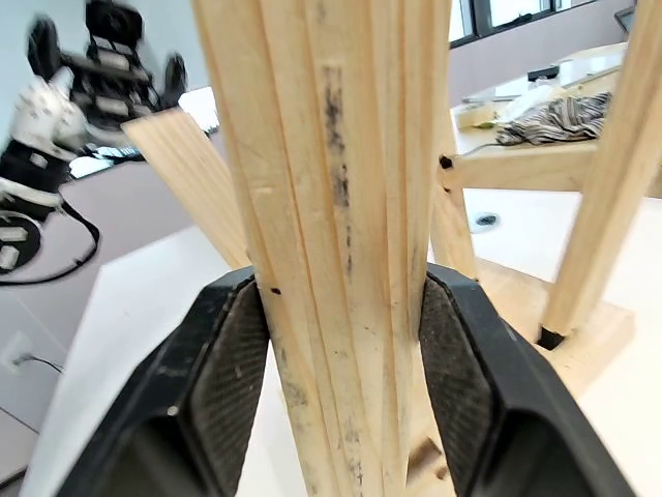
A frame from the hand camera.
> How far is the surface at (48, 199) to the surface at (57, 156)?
The surface at (48, 199) and the surface at (57, 156) are 4.5 cm apart.
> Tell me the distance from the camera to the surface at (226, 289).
From the lens, the surface at (226, 289) is about 7.4 cm away.
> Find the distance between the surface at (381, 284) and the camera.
In this image, the depth of the surface at (381, 284) is roughly 7.5 cm.
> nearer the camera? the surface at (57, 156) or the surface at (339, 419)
Between the surface at (339, 419) and the surface at (57, 156), the nearer to the camera turns out to be the surface at (339, 419).
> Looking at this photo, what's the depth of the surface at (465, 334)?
The surface at (465, 334) sits 6.1 cm from the camera.
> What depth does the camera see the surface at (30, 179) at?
Along the camera's viewing axis, the surface at (30, 179) is 29.8 cm out.
